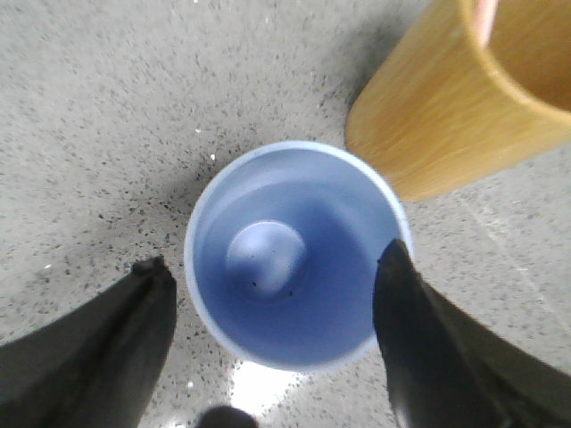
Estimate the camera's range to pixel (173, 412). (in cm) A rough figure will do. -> 23 cm
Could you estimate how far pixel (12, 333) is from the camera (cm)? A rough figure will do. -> 22 cm
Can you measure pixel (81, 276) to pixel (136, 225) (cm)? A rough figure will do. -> 4 cm
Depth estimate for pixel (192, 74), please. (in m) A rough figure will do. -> 0.26 m
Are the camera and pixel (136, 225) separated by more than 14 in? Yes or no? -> no
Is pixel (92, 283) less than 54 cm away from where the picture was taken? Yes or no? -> yes
